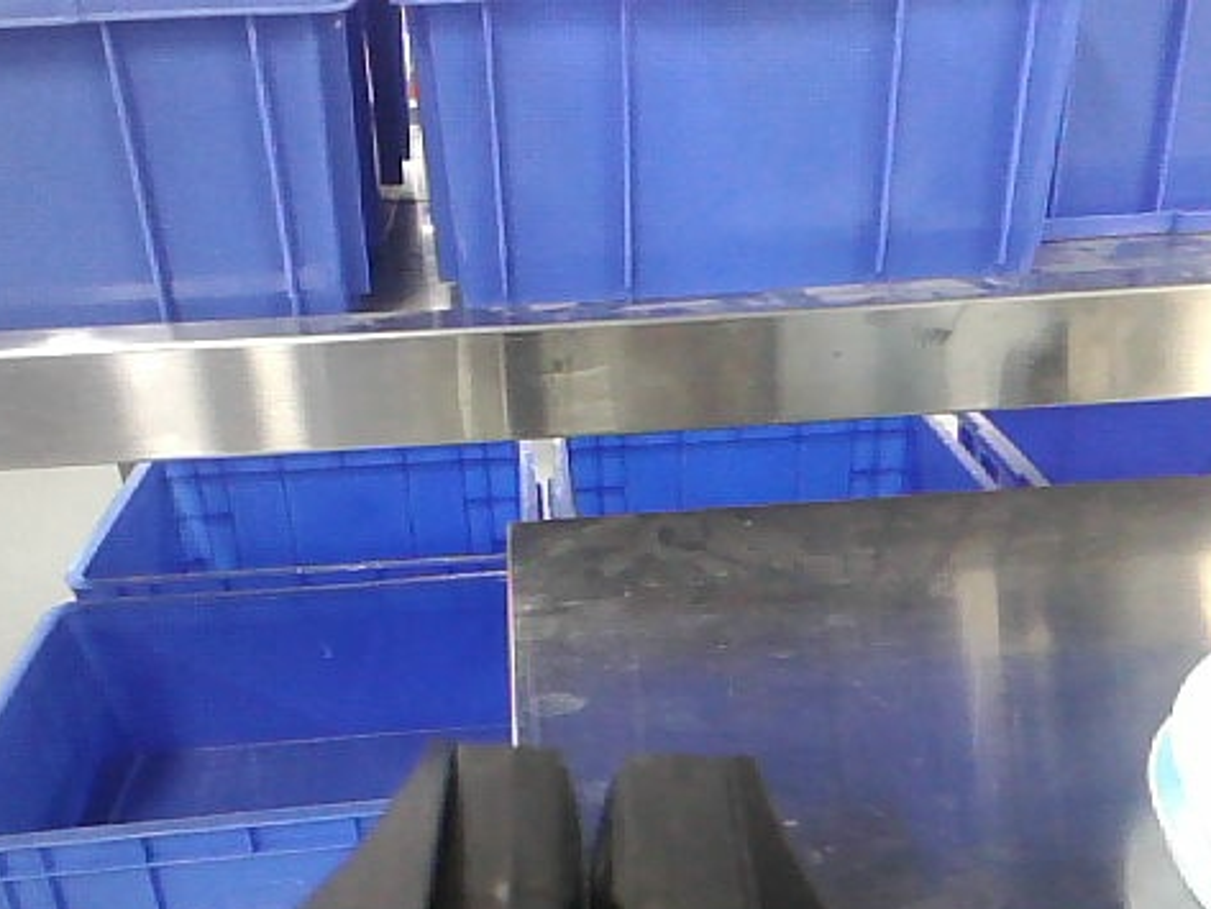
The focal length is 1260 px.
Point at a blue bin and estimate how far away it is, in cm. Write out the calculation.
Pixel: (625, 147)
Edge pixels: (428, 152), (1053, 152)
Span in pixels = 1053 − 428 = 625 px
Physical span ≈ 31.5 cm
Distance = focal length × physical span / span in pixels = 1260 × 31.5 / 625 = 63.5 cm
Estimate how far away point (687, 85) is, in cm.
61.8
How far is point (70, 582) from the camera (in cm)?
112.1
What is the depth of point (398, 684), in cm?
118.7
